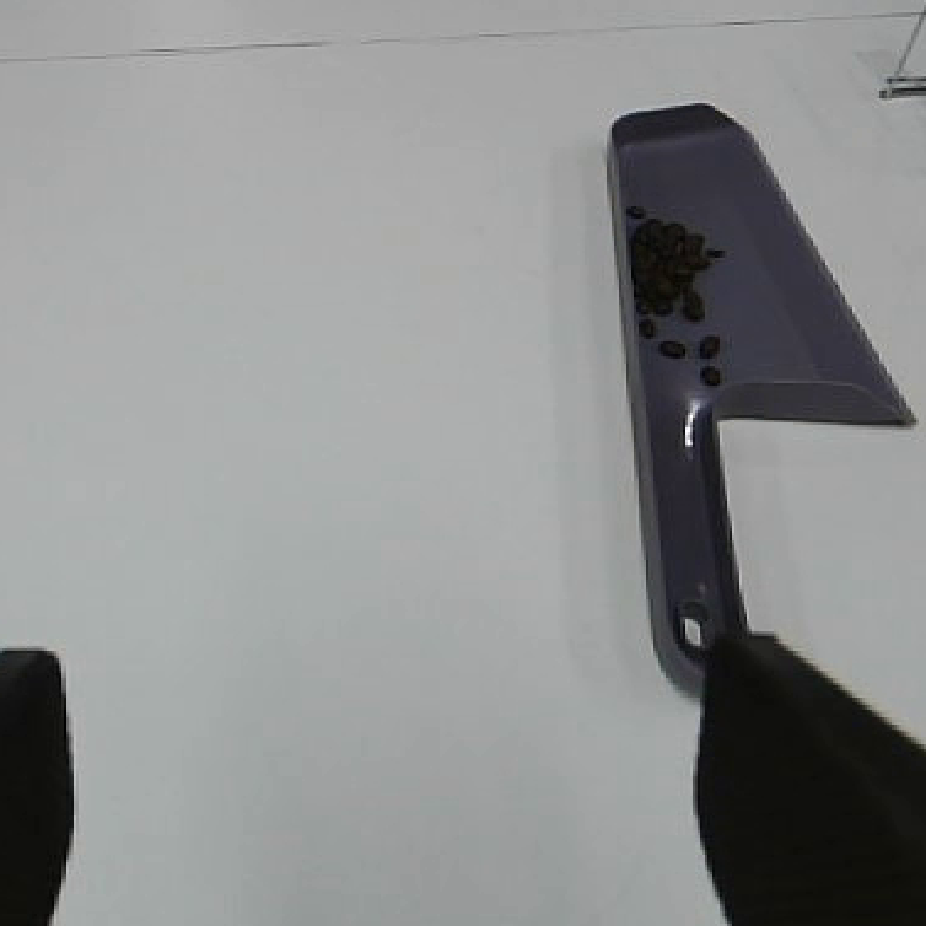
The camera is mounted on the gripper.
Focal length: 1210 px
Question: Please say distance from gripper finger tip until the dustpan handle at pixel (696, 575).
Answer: 0.335 m.

